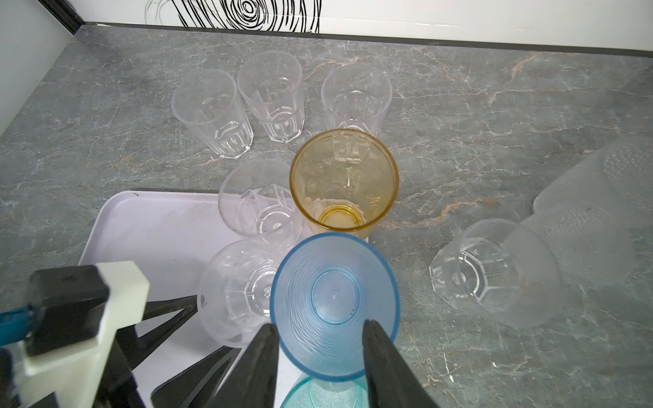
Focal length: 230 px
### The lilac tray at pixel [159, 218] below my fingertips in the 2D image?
No.

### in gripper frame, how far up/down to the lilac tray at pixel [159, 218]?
It's 0.080 m down.

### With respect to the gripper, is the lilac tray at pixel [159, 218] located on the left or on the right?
That's left.

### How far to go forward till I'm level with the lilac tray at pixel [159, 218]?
0.225 m in the pointing direction.

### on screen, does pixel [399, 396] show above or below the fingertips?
Pixel [399, 396] appears below the fingertips in the picture.

